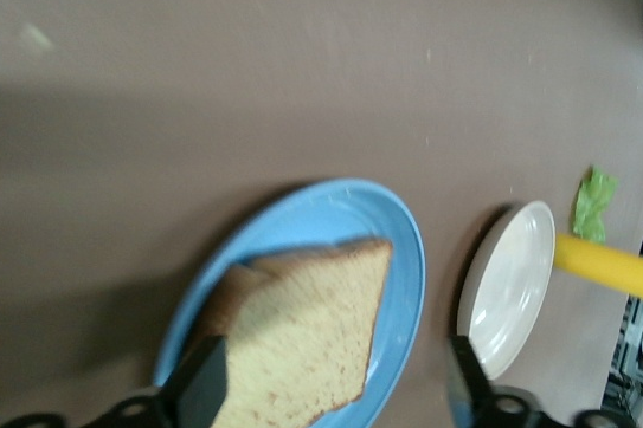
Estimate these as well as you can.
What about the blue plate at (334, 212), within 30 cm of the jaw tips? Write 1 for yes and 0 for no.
1
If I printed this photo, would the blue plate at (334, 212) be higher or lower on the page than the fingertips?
higher
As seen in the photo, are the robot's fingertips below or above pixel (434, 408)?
above
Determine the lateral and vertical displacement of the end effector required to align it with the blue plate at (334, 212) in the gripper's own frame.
0.9 cm to the left, then 3.2 cm up
